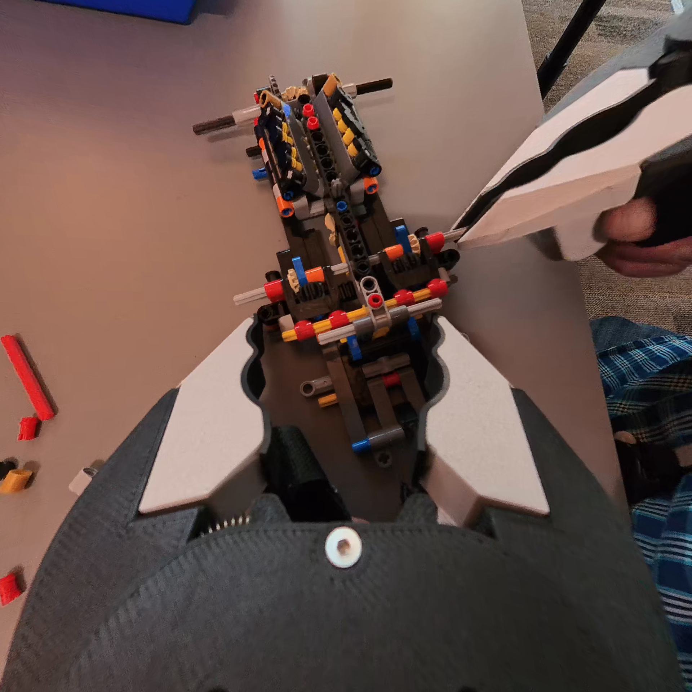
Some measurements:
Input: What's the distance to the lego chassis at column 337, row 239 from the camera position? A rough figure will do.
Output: 15 centimetres.
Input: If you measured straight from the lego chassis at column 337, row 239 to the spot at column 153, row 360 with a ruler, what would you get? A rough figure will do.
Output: 11 centimetres.
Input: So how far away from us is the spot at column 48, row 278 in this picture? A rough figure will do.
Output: 15 centimetres.
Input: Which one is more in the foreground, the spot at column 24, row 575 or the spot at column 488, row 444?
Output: The spot at column 488, row 444.
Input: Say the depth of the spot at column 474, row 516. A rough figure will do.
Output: 6 centimetres.
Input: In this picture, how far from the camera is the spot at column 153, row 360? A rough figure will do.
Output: 15 centimetres.
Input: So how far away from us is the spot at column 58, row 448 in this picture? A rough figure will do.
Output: 13 centimetres.
